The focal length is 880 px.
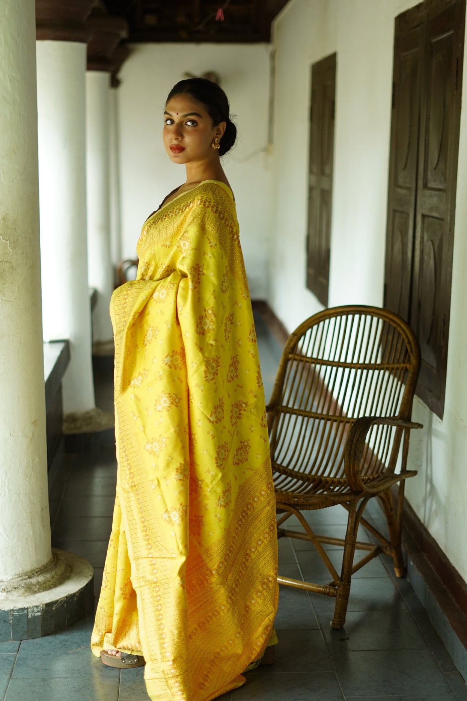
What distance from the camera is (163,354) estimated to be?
2.57m

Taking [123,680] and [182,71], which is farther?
[182,71]

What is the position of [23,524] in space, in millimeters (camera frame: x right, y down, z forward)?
(-731, 606, 3082)

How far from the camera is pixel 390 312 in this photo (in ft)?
11.8

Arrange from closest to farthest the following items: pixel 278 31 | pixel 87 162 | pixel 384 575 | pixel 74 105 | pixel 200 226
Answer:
1. pixel 200 226
2. pixel 384 575
3. pixel 74 105
4. pixel 87 162
5. pixel 278 31

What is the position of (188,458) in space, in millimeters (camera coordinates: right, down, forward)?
(-133, 321, 2613)

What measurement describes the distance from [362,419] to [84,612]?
1.23 meters

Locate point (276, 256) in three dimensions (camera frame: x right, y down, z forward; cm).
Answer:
(47, -103, 958)

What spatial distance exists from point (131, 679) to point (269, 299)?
7.50 m

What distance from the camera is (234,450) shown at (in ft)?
8.96

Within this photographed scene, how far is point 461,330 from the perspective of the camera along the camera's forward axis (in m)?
3.09

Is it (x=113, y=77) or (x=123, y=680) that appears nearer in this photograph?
(x=123, y=680)

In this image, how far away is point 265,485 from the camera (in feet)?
9.18

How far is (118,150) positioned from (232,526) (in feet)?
26.7

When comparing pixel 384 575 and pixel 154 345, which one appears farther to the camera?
pixel 384 575

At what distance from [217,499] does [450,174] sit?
59.0 inches

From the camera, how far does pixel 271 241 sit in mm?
10188

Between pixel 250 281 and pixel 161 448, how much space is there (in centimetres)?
828

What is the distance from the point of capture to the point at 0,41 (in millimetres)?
2790

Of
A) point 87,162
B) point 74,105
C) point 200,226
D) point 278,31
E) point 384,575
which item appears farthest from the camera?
point 278,31

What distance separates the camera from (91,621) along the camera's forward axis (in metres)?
3.19

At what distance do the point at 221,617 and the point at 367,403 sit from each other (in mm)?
1250

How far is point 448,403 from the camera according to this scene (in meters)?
3.26
